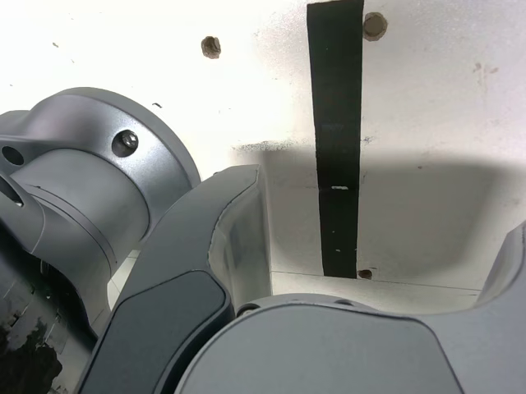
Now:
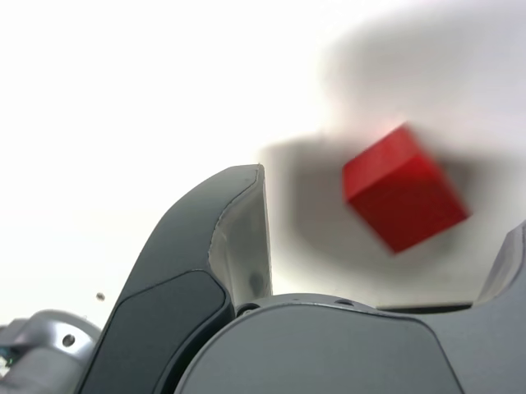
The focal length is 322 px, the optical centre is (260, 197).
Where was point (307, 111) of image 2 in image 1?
out of view
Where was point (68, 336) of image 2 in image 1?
[124, 135]
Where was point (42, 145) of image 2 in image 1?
out of view
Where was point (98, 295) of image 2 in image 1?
[203, 46]
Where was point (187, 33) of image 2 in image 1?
out of view
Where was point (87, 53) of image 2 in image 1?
out of view
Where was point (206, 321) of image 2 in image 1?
on the gripper
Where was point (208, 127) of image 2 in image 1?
out of view
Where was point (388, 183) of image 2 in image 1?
out of view
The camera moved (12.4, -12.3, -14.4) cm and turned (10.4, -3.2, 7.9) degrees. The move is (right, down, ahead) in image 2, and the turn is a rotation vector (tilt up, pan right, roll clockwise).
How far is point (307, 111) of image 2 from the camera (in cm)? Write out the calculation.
In image 1: out of view, so can't triangulate
Estimated depth ≈ 17.2 cm
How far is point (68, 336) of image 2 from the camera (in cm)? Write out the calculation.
In image 1: (124, 135)
Lens distortion: small
With the camera's turn undone = (124, 135) rotated by (-10.4, 3.2, -7.9) degrees = (143, 212)
Shift in y = 212 - 336 = -124 px
Pixels from centre = 212 - 197 = 15 px
Depth = (focal length · move down - pixels from centre · move ahead) / shift = (322 · (-12.3) - 15 · (-14.4)) / (-124) = (-3960.6 - (-216)) / (-124) = -3744.6 / (-124) = 30.2 cm
